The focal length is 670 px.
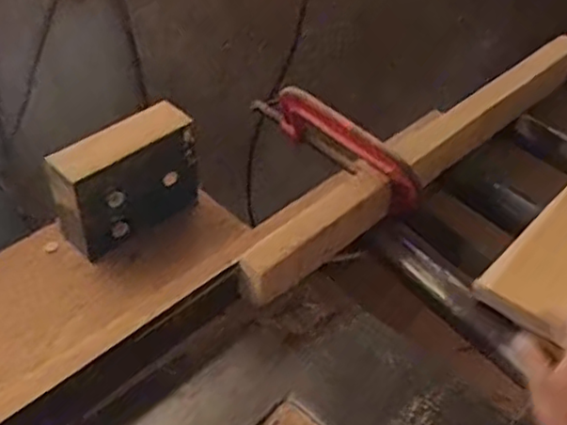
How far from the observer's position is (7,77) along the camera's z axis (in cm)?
102.4

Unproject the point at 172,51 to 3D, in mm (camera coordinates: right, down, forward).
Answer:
(-239, -348, 1447)

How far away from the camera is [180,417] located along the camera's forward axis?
0.701m

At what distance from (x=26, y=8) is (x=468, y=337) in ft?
2.578

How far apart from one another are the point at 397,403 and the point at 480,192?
16.48 inches

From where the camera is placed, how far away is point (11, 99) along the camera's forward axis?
1045mm

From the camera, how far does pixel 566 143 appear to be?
1.095 meters

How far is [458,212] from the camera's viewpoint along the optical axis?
1.053 metres

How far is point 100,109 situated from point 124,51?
110 mm

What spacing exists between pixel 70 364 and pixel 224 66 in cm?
87.8

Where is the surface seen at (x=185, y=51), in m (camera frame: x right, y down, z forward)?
(-0.211, -0.348, 1.447)

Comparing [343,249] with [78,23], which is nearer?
[343,249]

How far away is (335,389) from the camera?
2.422 ft

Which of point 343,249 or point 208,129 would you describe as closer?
point 343,249

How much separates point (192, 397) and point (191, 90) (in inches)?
36.35

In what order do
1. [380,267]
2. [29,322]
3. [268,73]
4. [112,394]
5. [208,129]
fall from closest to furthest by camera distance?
[112,394] < [29,322] < [380,267] < [268,73] < [208,129]

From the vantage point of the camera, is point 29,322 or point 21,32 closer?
point 29,322

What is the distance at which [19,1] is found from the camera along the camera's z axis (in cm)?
98.3

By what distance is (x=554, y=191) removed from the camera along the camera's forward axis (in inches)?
45.98

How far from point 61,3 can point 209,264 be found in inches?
19.12

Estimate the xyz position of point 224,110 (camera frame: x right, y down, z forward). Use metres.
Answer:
(-0.135, -0.233, 1.530)

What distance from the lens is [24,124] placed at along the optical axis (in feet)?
3.541

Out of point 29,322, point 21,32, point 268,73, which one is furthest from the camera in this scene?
point 268,73
